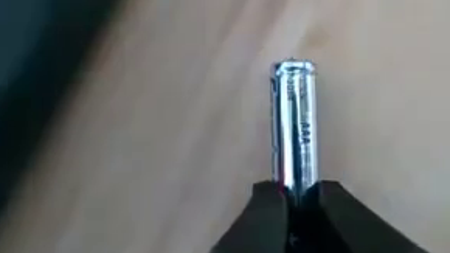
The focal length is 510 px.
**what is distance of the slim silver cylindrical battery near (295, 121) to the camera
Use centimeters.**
Somewhere near 10.2 centimeters.

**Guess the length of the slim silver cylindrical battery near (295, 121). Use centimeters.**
2.9 centimeters or so.

